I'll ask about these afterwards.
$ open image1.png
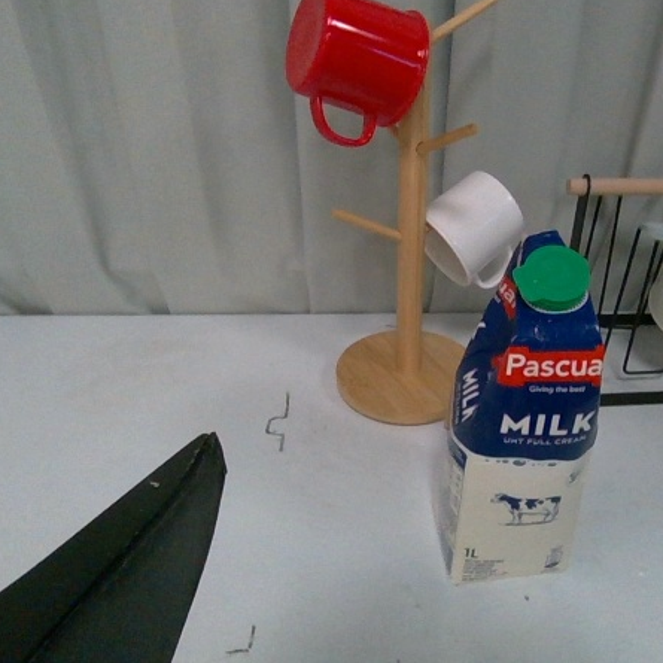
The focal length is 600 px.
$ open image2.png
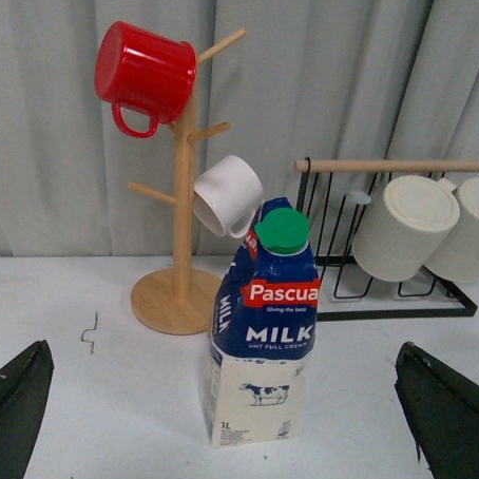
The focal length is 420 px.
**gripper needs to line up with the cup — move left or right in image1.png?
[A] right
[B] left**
[A] right

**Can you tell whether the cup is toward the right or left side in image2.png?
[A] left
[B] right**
[A] left

